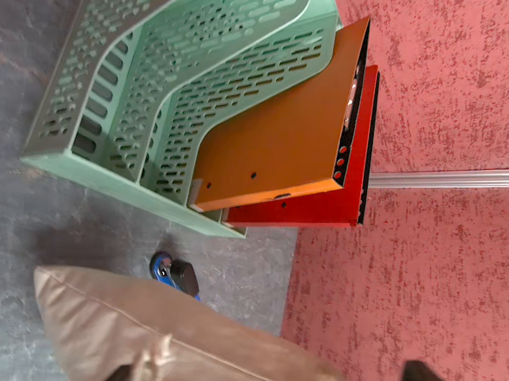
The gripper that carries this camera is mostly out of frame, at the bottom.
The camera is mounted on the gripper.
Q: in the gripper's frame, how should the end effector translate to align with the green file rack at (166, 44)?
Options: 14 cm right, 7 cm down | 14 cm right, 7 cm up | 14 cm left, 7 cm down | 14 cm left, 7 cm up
14 cm left, 7 cm up
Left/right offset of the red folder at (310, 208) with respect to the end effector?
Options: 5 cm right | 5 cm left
5 cm right
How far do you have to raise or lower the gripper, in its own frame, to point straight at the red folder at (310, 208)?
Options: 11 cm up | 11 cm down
11 cm down
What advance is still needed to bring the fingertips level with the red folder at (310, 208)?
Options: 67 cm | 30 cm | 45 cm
30 cm
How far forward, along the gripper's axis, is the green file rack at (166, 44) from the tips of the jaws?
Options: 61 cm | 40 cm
40 cm
